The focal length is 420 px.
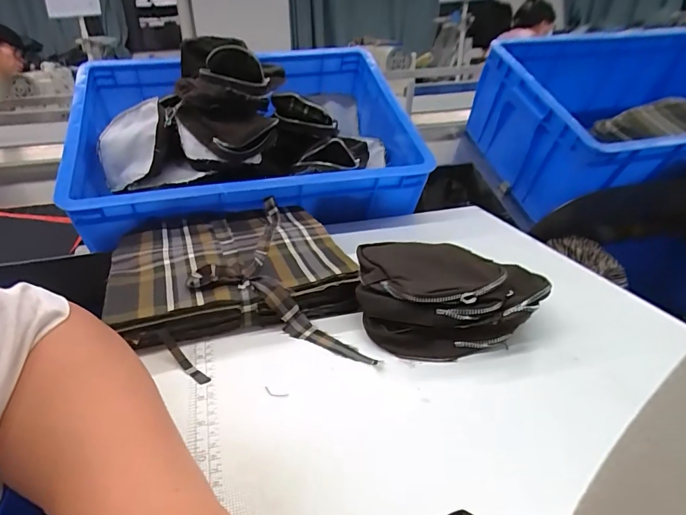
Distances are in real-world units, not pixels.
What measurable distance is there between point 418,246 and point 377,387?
0.198m

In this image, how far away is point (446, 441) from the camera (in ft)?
1.021

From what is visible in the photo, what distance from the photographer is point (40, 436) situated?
0.201 metres

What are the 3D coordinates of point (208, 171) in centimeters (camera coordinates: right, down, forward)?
(-19.1, -12.2, 57.7)

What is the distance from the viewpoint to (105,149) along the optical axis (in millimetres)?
602

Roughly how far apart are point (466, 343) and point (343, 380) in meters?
0.115

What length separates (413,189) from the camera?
2.145 feet

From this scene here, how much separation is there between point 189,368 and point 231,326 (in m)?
0.059

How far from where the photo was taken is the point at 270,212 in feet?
1.814

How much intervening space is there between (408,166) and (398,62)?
169.3 cm

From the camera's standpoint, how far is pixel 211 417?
1.008 feet

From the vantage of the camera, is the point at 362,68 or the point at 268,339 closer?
the point at 268,339

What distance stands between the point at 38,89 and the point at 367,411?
1.706 meters

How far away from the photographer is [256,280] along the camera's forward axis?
406 mm

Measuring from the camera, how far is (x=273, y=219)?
55.4cm

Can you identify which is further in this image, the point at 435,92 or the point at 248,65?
the point at 435,92

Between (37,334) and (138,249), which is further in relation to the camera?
(138,249)

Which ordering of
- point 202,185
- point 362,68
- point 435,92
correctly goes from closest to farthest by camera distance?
point 202,185
point 362,68
point 435,92

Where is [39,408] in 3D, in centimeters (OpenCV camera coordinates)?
(-16.6, 8.3, 21.3)

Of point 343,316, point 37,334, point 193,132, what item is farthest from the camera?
point 193,132

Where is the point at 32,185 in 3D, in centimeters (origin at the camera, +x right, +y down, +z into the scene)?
(-63.6, -14.7, 79.5)

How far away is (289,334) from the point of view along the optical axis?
1.303 feet

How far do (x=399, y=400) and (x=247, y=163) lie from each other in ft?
1.354
